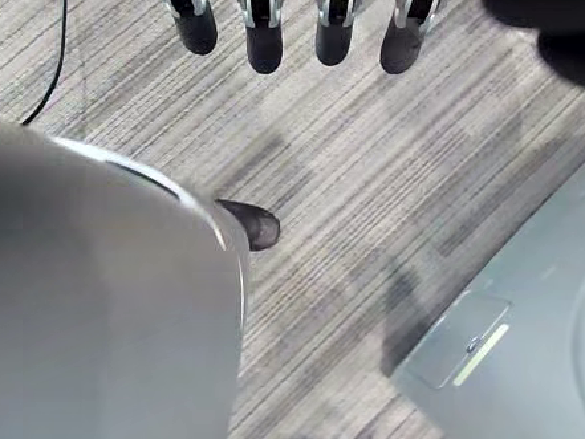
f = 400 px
distance camera the surface at (514, 292)
Tell me briefly.
Answer:
About 0.510 m.
Please report the distance between the lens and the surface at (547, 127). Answer in a sentence.
Answer:
I'd say 0.654 m.
Straight-line distance, the surface at (21, 179) to the surface at (471, 182)? Tell me briefly.
Answer:
approx 0.623 m
